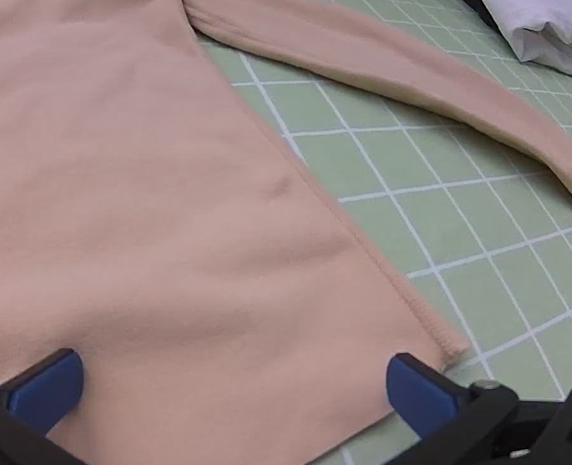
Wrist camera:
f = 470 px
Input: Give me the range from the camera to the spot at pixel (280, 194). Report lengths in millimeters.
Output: Roughly 211 millimeters from the viewpoint.
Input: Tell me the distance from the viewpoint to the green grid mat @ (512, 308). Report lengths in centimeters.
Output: About 21.3 centimeters from the camera.
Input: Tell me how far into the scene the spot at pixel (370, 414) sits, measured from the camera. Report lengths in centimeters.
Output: I'd estimate 16.0 centimeters.
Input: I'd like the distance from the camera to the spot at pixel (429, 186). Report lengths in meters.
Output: Approximately 0.251 meters.
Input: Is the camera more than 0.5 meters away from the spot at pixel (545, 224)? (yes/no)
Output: no
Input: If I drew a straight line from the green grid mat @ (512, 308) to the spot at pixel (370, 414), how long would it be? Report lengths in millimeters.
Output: Around 102 millimeters, point to point.
